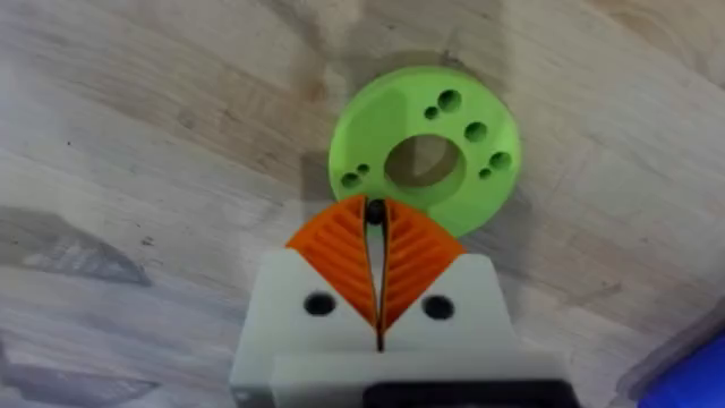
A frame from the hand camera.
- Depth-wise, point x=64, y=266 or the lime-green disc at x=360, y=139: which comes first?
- the lime-green disc at x=360, y=139
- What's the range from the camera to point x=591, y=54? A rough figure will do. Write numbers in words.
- eighteen centimetres
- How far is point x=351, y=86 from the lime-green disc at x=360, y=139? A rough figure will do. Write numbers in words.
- three centimetres
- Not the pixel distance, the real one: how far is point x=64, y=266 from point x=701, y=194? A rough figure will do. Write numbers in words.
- thirty-six centimetres
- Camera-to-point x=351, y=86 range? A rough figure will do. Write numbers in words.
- nineteen centimetres
